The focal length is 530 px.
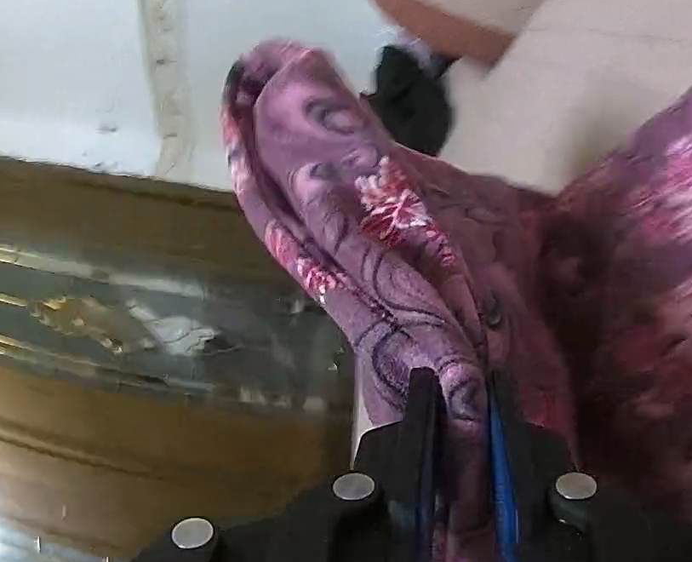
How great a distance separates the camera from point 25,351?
1.165m

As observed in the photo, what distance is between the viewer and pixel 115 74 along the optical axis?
112.5cm

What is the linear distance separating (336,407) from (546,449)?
1.244 metres

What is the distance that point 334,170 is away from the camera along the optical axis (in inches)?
4.84

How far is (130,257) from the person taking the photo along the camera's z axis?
130.0 cm

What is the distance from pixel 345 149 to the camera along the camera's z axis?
123mm

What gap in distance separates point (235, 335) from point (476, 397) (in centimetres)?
125.2

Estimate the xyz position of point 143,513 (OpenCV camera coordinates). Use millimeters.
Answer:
(-516, 558, 1116)

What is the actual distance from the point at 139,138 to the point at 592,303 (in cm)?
142.9

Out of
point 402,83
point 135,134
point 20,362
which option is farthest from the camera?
point 135,134

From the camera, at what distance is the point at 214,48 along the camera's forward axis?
1.009 m

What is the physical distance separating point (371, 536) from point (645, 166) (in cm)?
16.1

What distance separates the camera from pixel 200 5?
89.9 cm

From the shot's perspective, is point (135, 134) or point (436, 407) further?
point (135, 134)

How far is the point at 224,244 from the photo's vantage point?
136.5cm

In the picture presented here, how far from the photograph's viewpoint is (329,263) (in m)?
0.119

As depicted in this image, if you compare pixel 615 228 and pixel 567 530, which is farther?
pixel 615 228

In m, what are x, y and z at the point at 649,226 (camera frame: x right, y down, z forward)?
(0.105, -0.018, 0.158)

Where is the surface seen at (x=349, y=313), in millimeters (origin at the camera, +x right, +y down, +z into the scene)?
(1, 7, 118)

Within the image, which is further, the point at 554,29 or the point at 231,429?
the point at 231,429

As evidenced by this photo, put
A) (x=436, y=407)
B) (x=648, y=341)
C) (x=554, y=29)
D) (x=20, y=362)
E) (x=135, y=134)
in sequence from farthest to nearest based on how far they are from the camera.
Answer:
(x=135, y=134) > (x=20, y=362) > (x=554, y=29) > (x=648, y=341) > (x=436, y=407)

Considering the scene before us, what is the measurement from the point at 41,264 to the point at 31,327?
169 millimetres
